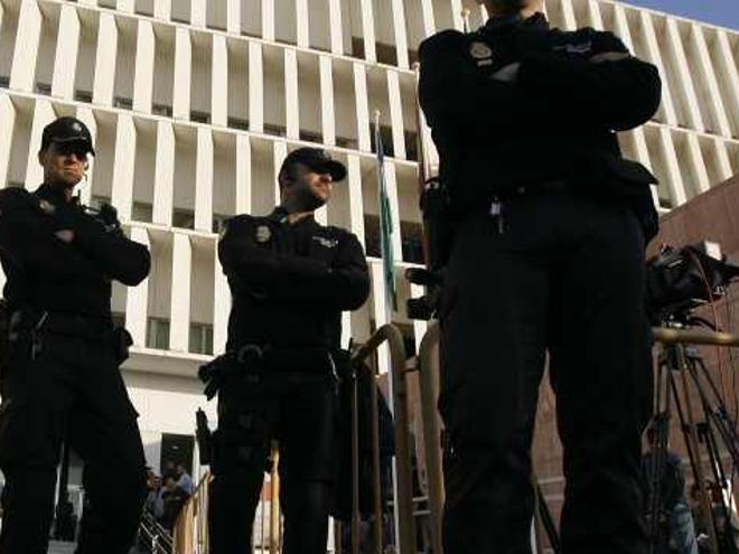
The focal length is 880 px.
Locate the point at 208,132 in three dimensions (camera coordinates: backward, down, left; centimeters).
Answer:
(-2776, -457, 508)

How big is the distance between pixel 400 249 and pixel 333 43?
26.5 ft

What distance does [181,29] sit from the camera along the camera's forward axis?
2891cm

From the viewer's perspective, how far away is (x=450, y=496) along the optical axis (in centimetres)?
211

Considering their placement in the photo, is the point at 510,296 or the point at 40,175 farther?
the point at 40,175

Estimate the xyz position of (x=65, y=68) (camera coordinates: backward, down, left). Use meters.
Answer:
(-27.19, -6.49, 9.47)

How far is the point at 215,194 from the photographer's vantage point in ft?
92.7

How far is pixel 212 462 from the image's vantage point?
360 cm

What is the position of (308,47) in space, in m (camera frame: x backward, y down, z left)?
(-30.36, -7.90, 2.10)

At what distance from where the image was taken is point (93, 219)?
3.97 meters

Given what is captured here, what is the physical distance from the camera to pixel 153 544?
494 inches

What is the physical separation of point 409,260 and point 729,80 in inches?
620

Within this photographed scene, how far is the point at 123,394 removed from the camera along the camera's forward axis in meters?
3.70

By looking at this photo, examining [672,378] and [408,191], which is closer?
[672,378]

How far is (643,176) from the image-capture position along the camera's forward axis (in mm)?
2341

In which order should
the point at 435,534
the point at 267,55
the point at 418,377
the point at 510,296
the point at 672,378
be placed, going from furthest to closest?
1. the point at 267,55
2. the point at 672,378
3. the point at 418,377
4. the point at 435,534
5. the point at 510,296

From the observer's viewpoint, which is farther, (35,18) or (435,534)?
(35,18)

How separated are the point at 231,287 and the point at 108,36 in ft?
86.1

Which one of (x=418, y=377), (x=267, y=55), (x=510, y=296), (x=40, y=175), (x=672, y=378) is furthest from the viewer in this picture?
(x=267, y=55)

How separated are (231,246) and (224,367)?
0.55 m

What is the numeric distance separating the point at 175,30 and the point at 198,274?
8.35 m

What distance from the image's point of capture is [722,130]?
1330 inches

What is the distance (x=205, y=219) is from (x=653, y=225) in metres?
25.0
